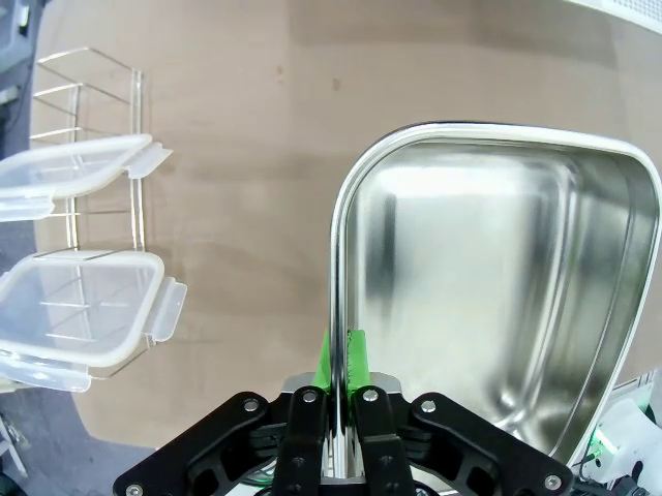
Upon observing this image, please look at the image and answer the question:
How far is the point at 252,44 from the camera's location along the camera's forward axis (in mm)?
339

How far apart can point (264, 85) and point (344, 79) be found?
0.081 metres

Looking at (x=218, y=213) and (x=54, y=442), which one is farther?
(x=54, y=442)

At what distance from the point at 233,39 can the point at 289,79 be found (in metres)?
0.076

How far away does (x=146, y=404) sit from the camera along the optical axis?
1.290 ft

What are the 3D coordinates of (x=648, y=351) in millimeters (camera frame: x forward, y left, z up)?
(414, -491, -159)

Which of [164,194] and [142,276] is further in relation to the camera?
[164,194]

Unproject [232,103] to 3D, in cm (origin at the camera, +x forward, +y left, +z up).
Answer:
(34.7, 9.9, 14.6)

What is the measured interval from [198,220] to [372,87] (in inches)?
8.71

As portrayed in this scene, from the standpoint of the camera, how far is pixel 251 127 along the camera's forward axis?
35.2 centimetres

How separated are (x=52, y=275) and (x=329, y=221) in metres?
0.296

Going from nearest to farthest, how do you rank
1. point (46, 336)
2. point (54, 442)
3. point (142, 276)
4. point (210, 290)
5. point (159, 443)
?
point (46, 336)
point (142, 276)
point (210, 290)
point (159, 443)
point (54, 442)

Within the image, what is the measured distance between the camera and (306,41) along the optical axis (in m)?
0.340

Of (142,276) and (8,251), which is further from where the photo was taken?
(8,251)

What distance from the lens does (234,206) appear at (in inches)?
14.28

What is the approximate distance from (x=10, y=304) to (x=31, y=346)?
8.0 centimetres

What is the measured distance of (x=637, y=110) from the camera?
1.177 feet

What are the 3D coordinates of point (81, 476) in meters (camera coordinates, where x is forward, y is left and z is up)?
(1.373, 1.307, -1.187)

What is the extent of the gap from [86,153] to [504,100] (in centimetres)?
44.8

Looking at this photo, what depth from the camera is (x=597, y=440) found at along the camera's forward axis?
545 millimetres

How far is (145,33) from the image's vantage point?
1.084ft

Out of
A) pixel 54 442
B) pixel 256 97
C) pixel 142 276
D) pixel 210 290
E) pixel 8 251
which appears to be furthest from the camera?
pixel 54 442

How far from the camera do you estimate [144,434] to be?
40.0 centimetres
